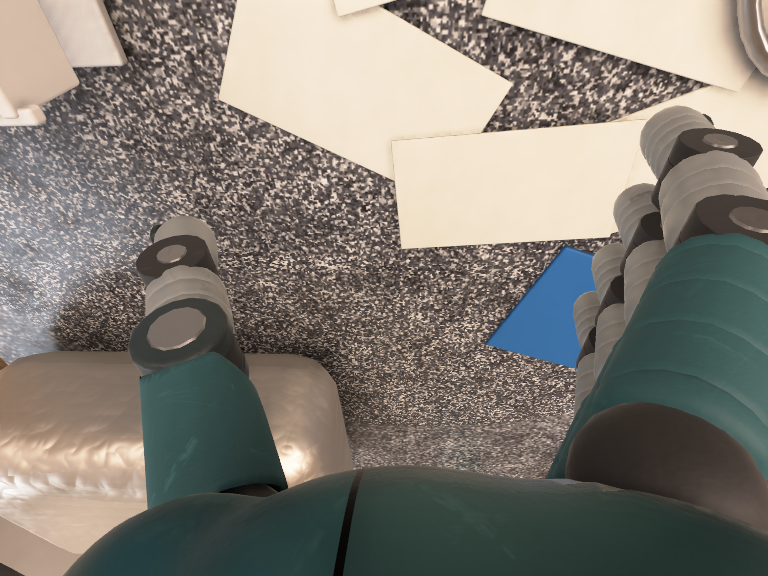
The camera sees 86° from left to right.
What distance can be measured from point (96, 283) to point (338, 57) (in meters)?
0.308

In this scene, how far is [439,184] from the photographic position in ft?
0.959

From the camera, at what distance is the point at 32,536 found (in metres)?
1.543

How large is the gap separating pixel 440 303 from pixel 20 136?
34.0 centimetres

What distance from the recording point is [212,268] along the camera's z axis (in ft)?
0.420

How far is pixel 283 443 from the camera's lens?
34.1cm

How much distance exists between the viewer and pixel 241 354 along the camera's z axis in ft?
0.370

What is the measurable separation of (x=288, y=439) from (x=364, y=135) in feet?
0.808

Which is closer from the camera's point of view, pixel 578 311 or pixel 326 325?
pixel 578 311

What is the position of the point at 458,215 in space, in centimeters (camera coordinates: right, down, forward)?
(5.6, -5.4, 30.9)

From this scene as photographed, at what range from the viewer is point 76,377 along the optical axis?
1.277 ft

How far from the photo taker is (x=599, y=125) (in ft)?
0.850

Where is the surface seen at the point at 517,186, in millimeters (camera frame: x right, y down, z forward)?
(94, -71, 290)

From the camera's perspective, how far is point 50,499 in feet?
1.158

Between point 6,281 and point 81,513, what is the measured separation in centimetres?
22.5

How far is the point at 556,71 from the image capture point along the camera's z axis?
24.3 cm

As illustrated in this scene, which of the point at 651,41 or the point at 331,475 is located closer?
the point at 331,475

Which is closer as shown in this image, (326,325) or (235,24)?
(235,24)

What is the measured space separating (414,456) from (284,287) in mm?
351

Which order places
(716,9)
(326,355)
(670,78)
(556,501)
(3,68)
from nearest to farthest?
(556,501), (3,68), (716,9), (670,78), (326,355)

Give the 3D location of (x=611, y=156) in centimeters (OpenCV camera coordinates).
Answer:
(15.0, -8.7, 27.2)

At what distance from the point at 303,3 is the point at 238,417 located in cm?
23.0

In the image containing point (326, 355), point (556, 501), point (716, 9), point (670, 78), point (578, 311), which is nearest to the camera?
point (556, 501)
